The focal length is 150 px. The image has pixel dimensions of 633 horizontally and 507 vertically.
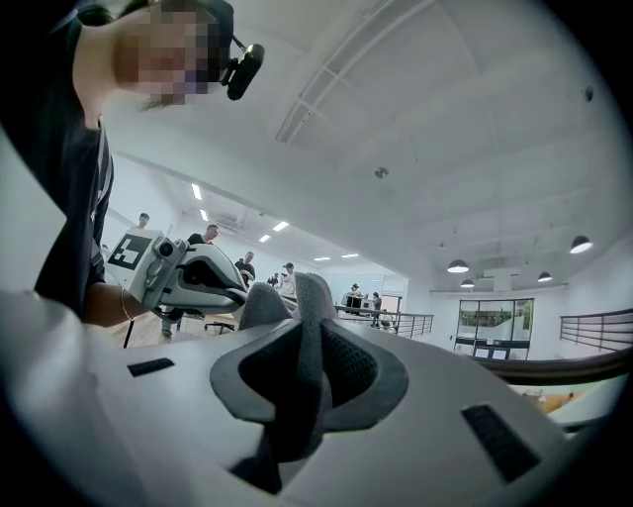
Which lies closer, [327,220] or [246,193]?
[246,193]

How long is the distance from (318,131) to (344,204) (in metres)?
1.426

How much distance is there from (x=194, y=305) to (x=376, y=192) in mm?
3707

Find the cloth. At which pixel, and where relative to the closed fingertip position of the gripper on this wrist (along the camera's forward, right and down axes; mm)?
(313,337), offset (-7, 7, 11)

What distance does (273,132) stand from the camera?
82.42 inches

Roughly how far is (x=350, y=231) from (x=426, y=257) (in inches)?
150.28

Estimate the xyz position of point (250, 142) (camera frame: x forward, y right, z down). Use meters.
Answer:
(2.035, -1.011, -1.729)

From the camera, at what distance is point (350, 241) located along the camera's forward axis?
3.010 meters

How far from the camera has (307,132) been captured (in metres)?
2.158

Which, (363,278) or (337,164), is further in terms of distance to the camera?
(363,278)

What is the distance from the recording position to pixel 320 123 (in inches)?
77.98

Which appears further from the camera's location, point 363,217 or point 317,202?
point 363,217

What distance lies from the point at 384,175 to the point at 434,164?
1.334 meters

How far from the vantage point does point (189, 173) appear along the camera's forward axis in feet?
5.221

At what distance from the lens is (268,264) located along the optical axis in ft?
18.898

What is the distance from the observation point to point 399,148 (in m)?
2.069

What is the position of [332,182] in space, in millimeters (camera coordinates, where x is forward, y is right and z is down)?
(2756, 387, -1274)

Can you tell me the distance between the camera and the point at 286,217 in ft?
7.692
